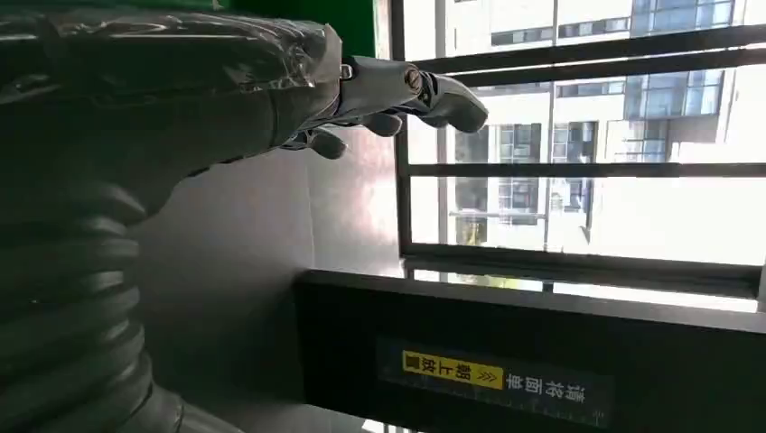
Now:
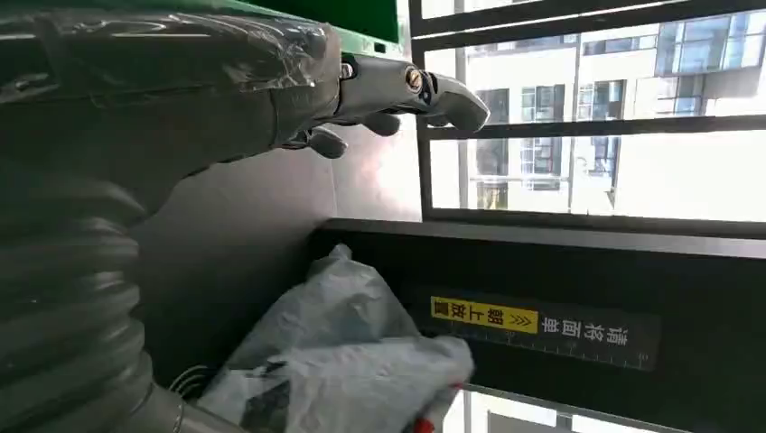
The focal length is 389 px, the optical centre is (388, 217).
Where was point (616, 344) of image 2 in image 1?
[574, 401]
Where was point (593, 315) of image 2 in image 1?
[553, 373]
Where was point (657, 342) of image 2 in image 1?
[611, 401]
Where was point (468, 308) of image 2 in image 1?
[438, 363]
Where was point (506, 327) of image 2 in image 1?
[473, 382]
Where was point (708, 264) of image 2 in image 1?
[653, 330]
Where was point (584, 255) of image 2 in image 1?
[544, 317]
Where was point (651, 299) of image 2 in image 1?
[605, 361]
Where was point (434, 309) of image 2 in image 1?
[405, 363]
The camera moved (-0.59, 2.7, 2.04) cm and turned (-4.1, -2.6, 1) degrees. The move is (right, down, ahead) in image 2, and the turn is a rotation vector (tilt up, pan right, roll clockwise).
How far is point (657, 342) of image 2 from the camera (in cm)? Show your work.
In image 1: (611, 401)
Lens distortion: small
Corrected for the turn = (611, 401) rotated by (4.1, 2.6, -1) degrees = (631, 368)
Parallax in x = 631 - 657 = -26 px
Pixels from centre = 631 - 388 = 243 px
Depth = (focal length · move right - pixels from centre · move ahead) / parallax = (389 · (-0.59) - 243 · 2.04) / (-26) = (-229.51 - 495.72) / (-26) = -725.23 / (-26) = 27.9 cm
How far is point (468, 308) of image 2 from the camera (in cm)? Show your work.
In image 1: (438, 363)
Lens distortion: small
Corrected for the turn = (438, 363) rotated by (4.1, 2.6, -1) degrees = (457, 332)
Parallax in y = 332 - 308 = 24 px
Pixels from centre = 332 - 217 = 115 px
Depth = (focal length · move down - pixels from centre · move ahead) / parallax = (389 · 2.7 - 115 · 2.04) / 24 = (1050.3 - 234.6) / 24 = 815.7 / 24 = 34.0 cm
